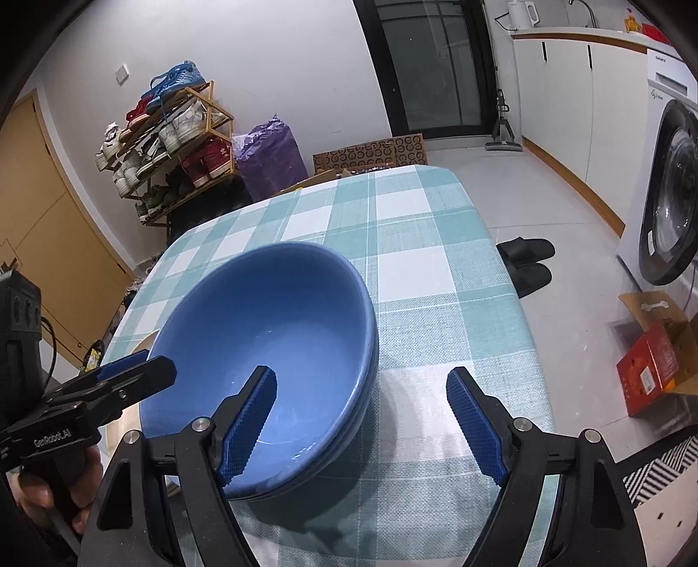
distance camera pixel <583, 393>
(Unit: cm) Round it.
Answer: 49 cm.
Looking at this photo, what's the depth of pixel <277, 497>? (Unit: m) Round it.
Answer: 0.16 m.
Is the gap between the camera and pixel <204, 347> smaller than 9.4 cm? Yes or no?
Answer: No.
